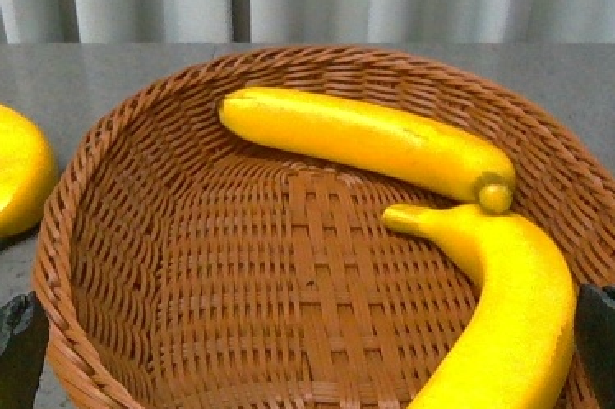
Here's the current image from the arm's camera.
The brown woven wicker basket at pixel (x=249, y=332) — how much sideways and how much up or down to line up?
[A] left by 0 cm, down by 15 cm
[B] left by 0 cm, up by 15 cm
A
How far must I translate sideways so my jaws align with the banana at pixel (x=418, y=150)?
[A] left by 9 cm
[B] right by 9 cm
B
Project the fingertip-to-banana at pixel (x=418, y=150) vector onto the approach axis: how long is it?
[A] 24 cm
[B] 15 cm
A
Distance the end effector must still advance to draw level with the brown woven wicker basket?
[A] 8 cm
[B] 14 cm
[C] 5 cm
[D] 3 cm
B
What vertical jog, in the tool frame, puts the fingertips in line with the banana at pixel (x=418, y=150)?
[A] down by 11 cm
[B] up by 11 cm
A
